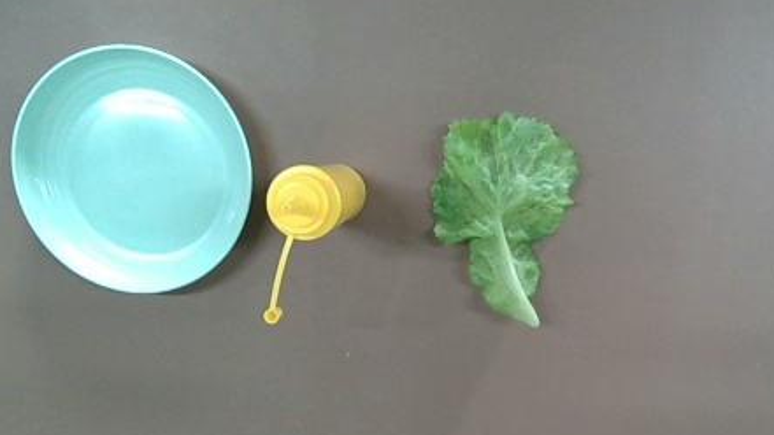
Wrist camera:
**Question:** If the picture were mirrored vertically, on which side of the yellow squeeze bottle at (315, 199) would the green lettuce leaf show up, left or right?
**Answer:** right

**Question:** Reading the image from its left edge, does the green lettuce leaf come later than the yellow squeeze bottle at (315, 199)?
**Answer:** yes

